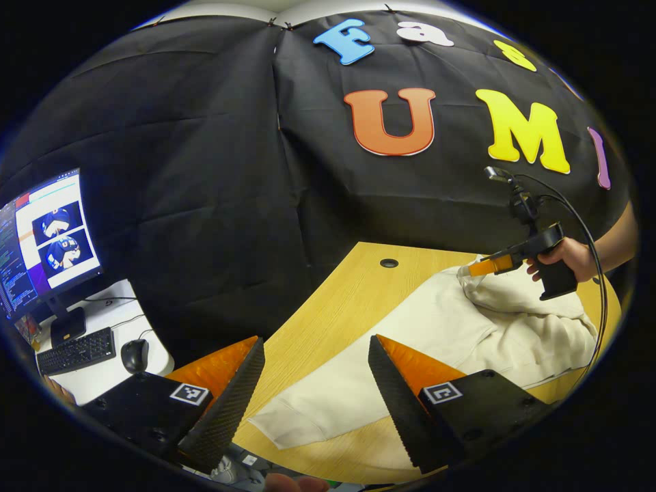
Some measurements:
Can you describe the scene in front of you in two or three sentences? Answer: A pale garment lies on a wooden table, and a person on the right is holding a hand-held gripper over it. Black fabric hangs behind the table, decorated with large colourful letters. To the left, a white desk holds a lit monitor, a keyboard and a mouse.
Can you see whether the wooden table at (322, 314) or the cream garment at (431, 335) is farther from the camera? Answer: the wooden table
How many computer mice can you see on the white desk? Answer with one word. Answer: One
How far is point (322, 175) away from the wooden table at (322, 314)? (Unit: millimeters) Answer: approximately 544mm
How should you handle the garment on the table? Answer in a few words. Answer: Pinch the fabric's edge and lift gently.
